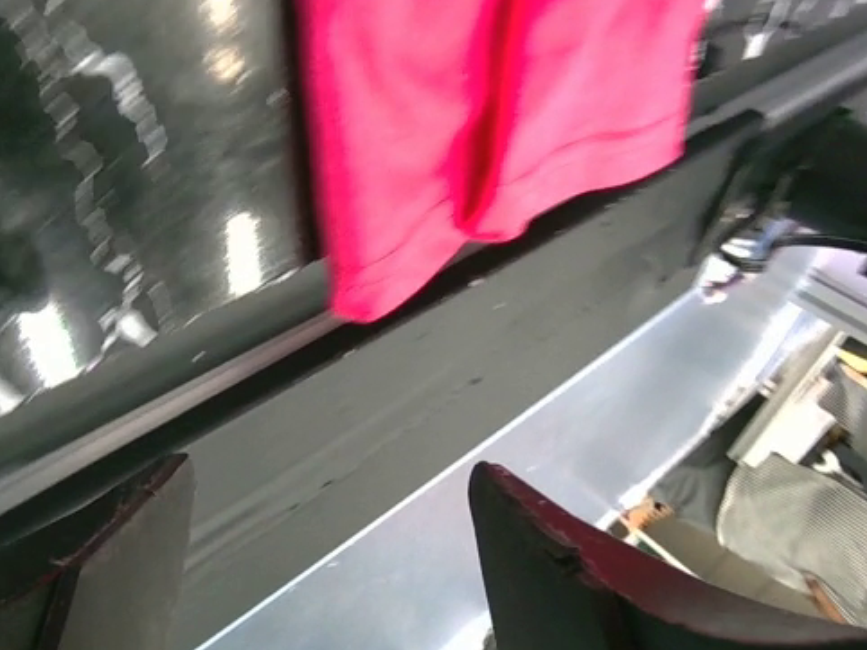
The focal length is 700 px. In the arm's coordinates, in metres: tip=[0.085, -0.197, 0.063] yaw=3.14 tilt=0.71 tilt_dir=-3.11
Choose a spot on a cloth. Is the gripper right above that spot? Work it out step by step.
Cloth: pixel (491, 80)
Spot straight below the gripper: (189, 326)
Gap right in the picture ≈ 0.094 m
Gap up in the picture ≈ 0.040 m
Picture right, in the arm's axes = (cos(yaw), sin(yaw)) = (cos(3.14), sin(3.14)) = (-1.000, 0.002)
Picture up, in the arm's axes = (-sin(yaw), cos(yaw)) = (-0.002, -1.000)
Move = gap right * picture right + gap up * picture up = 0.094 * (-1.000, 0.002) + 0.040 * (-0.002, -1.000) = (-0.094, -0.040) m
Target = tip + move = (0.085, -0.197) + (-0.094, -0.040) = (-0.009, -0.237) m
Length of the move = sqrt((-0.094)^2 + (-0.040)^2) = 0.102 m
Lined up (within 0.02 m)? 0.102 >= 0.02, so no
